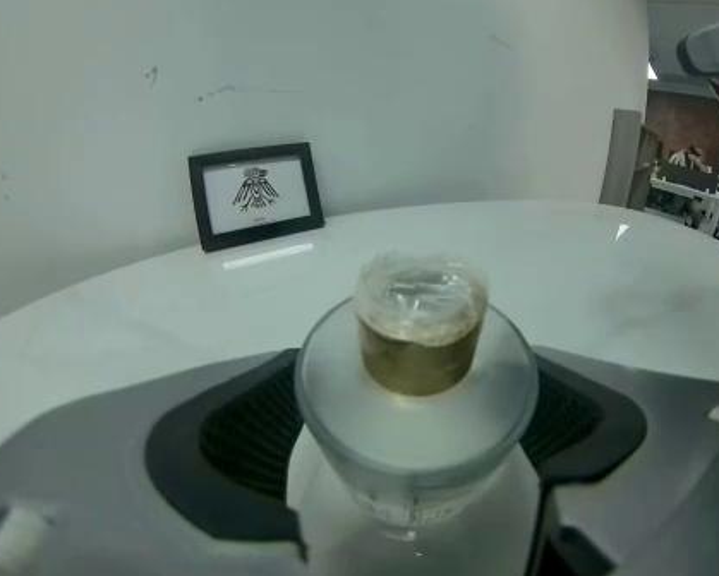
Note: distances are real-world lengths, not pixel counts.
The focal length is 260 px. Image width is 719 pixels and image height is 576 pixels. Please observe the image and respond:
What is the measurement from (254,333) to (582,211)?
532mm

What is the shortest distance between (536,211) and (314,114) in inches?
15.37

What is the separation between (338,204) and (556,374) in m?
0.358

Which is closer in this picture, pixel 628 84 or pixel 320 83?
pixel 320 83

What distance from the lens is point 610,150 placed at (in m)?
0.728

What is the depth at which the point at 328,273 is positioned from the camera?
0.254 m

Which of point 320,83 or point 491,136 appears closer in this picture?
point 320,83

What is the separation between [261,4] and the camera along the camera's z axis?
197mm

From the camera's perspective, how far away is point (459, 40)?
0.973 ft

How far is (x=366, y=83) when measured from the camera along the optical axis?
29.7cm

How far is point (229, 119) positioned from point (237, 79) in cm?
5.0

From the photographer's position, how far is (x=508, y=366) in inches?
3.36

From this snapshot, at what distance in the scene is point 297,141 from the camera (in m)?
0.310

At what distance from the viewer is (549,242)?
27.2 centimetres

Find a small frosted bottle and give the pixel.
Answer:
(414, 419)

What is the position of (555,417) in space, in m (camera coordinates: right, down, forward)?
(0.066, 0.051, 0.076)

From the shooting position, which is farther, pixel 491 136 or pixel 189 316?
pixel 491 136

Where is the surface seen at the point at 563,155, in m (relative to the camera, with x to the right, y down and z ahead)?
(0.632, -0.395, 0.573)
